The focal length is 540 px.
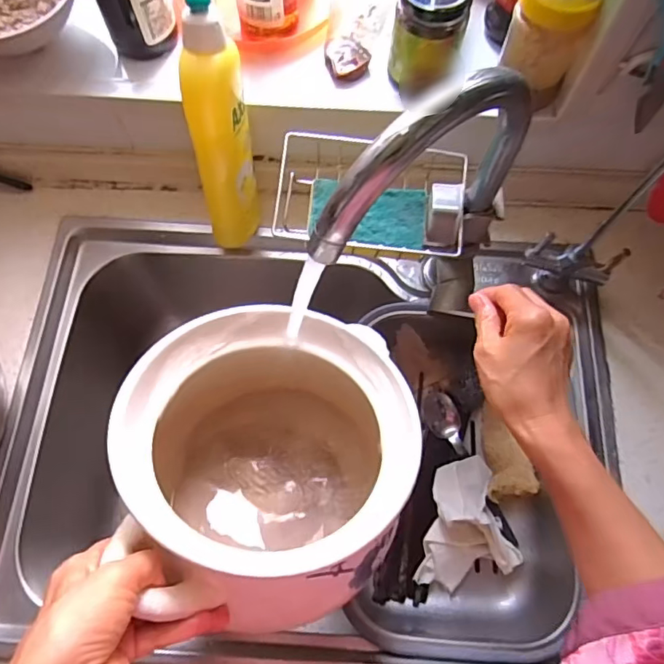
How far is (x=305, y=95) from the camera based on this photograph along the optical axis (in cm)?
54.5

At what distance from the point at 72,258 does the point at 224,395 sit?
261 millimetres

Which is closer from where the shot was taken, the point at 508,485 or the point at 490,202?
the point at 490,202

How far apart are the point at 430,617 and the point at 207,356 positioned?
386 mm

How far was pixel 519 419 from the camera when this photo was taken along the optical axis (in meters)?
0.380

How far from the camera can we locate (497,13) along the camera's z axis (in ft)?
1.826

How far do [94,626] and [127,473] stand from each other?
0.090 metres

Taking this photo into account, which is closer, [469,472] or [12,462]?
[12,462]

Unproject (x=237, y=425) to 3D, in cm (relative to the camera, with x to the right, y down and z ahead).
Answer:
(-9.0, 9.0, 51.5)

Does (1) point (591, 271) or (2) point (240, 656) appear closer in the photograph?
(2) point (240, 656)

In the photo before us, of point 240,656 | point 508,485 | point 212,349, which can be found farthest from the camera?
point 508,485

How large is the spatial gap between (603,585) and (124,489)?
1.020 ft

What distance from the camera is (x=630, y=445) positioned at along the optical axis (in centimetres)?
55.3

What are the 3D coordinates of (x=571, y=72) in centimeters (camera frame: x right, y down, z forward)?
(22.5, -24.4, 50.6)

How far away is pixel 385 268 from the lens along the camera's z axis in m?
0.620

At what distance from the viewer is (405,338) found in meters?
0.658

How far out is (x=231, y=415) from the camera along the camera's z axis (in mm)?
519

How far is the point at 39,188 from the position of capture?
657 mm

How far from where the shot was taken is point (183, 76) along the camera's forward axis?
0.452 metres

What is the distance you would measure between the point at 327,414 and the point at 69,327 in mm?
316

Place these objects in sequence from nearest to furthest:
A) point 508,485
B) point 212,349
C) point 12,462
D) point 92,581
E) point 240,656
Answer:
point 92,581, point 212,349, point 240,656, point 12,462, point 508,485

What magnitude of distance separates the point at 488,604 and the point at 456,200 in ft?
1.405

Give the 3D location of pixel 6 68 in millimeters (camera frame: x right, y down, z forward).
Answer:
(-347, -281, 572)
